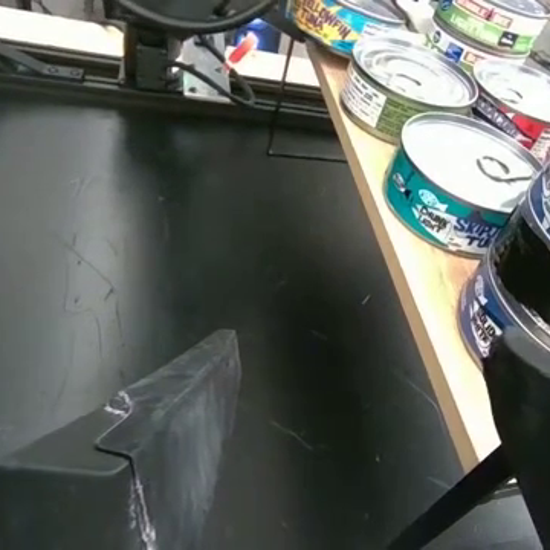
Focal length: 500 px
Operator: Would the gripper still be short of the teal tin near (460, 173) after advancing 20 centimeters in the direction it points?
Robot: No
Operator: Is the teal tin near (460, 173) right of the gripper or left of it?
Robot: Right
